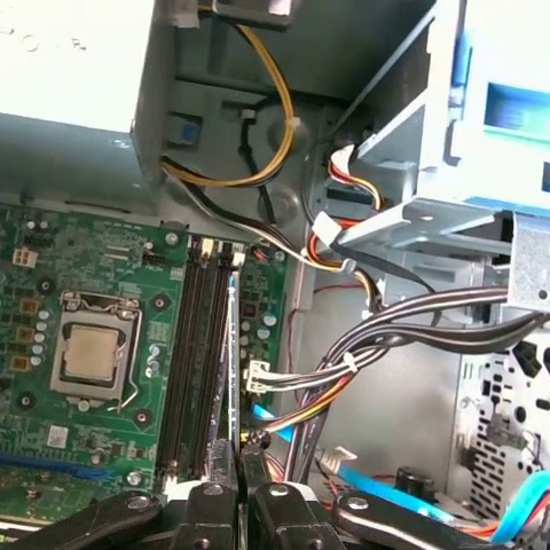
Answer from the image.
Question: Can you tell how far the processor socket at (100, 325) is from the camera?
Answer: 29.1 cm from the camera.

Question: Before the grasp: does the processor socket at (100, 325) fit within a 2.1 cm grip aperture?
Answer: No.

